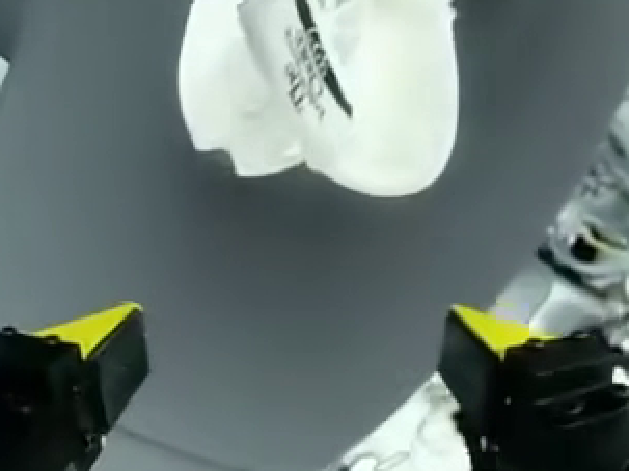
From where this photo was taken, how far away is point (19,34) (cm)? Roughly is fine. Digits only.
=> 19
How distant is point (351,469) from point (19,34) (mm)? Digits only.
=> 1773
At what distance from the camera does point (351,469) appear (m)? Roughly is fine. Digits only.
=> 1.58
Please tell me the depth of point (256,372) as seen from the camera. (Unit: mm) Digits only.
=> 315
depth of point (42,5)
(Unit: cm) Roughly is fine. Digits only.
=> 19
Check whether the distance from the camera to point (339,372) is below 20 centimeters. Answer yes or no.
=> No.
